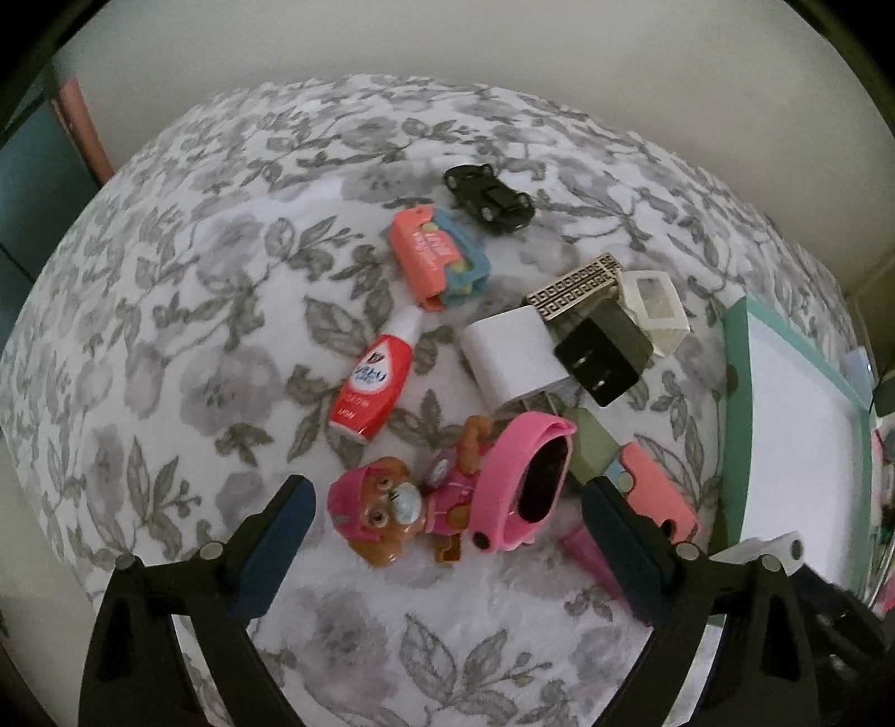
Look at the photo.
The distance from the camera to the black toy car seen at column 502, row 208 is 20 cm.
Measured point to point, the red-and-white bottle seen at column 364, row 402 and the black toy car seen at column 502, row 208 are 15 cm apart.
The distance from the camera to the red-and-white bottle seen at column 364, row 402 is 15 cm.
